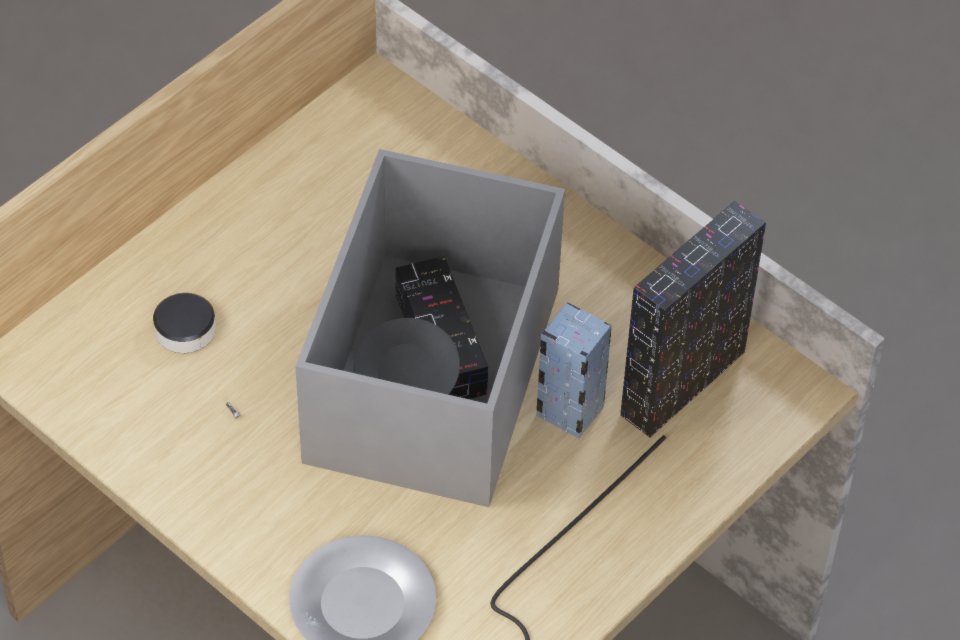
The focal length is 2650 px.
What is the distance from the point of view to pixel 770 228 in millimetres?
4675

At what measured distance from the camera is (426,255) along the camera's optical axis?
373.2 cm

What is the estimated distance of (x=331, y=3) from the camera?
382.1cm

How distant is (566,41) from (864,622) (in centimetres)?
132.5

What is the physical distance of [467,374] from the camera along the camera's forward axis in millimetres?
3561

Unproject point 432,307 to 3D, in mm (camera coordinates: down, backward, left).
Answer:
(-17, -3622, 65)

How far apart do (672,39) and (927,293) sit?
726 mm

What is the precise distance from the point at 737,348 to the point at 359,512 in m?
0.573

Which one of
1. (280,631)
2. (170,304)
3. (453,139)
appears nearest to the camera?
(280,631)

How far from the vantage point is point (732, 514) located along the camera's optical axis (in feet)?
11.513

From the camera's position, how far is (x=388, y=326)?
140.47 inches

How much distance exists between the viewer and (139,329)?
12.055 ft

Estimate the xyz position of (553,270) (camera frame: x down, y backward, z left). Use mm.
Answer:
(-68, -3626, -101)

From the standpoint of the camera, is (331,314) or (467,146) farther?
(467,146)

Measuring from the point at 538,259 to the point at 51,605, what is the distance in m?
1.158

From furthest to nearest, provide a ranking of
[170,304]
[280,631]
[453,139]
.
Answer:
1. [453,139]
2. [170,304]
3. [280,631]

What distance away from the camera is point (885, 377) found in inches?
176.48

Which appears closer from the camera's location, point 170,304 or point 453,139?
point 170,304

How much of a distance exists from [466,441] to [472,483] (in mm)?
94

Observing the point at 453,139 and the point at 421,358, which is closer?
the point at 421,358

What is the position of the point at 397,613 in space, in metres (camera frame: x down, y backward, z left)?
(0.377, -3.401, 0.106)

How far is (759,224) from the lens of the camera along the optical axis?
344.1 centimetres

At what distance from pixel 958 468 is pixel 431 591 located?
1291 mm
